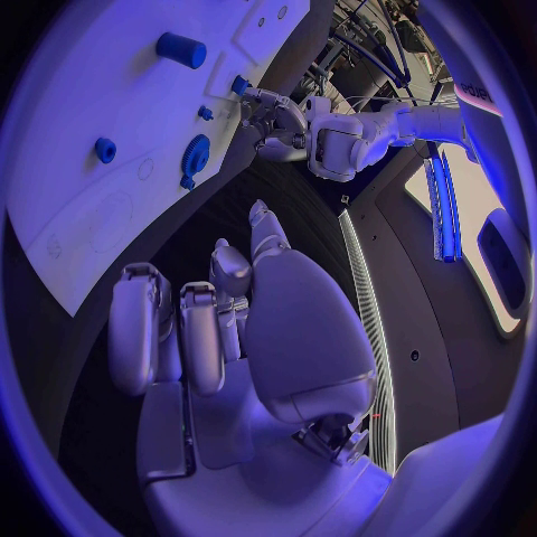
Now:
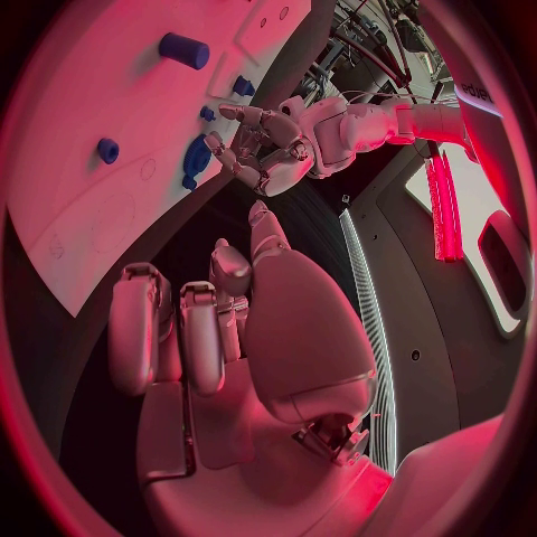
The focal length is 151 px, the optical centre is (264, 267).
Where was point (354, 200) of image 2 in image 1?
[353, 201]
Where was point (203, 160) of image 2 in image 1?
[201, 160]
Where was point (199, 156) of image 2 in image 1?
[197, 155]
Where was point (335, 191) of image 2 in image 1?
[334, 193]
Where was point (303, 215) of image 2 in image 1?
[302, 215]
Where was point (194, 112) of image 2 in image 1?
[191, 111]
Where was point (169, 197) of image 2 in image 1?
[167, 196]
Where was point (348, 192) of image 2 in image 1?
[347, 193]
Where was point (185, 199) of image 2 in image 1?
[183, 199]
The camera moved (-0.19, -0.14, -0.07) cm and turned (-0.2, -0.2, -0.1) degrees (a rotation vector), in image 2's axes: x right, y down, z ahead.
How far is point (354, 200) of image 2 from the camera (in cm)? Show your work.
Match in image 1: (353, 201)
Lens distortion: too large to triangulate
Depth by eye ≈ 279.8 cm
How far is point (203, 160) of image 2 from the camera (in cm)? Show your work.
Match in image 1: (201, 160)
Lens distortion: too large to triangulate
Depth by eye ≈ 21.1 cm
